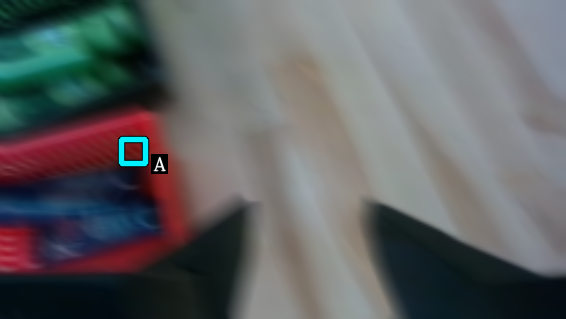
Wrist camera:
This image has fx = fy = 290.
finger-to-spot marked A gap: 16 centimeters
